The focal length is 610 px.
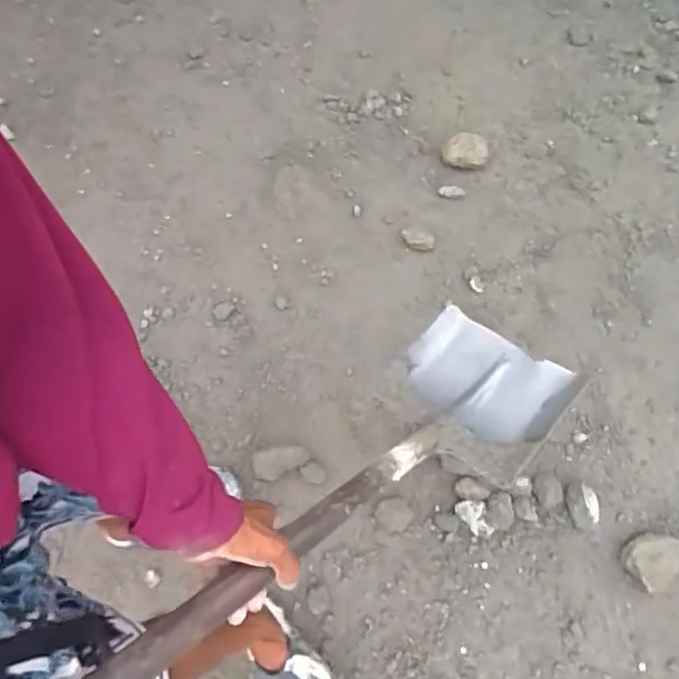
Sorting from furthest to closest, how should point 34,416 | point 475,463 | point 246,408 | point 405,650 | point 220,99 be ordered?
point 220,99 → point 246,408 → point 405,650 → point 475,463 → point 34,416

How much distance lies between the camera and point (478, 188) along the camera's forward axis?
1.519m

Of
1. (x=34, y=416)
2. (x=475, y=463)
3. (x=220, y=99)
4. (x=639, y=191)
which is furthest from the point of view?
(x=220, y=99)

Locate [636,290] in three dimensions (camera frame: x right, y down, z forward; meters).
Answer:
(0.681, -0.112, 1.379)

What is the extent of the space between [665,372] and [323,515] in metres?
0.988

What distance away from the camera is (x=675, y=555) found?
1.106 m

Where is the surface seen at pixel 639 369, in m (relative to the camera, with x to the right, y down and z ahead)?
(0.650, 0.065, 1.306)

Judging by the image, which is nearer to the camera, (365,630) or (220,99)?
(365,630)

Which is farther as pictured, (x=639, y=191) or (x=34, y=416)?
(x=639, y=191)

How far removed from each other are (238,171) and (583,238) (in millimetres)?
872

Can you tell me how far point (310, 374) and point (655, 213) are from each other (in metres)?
0.924

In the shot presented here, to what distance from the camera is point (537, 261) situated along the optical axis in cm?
141.9

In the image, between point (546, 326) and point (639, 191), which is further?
point (639, 191)

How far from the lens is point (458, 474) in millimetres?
1210

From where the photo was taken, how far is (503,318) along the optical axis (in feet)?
4.487

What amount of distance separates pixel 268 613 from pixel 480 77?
4.888 feet

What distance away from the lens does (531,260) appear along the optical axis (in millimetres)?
1417

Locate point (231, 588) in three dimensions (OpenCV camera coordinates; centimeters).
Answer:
(-9.4, 21.7, 54.1)

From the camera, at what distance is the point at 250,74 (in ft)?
5.463

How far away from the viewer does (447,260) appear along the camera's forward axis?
1414mm

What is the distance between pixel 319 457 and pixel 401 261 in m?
0.495

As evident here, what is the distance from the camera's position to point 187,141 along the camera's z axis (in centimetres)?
160.9

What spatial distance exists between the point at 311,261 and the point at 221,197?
287mm
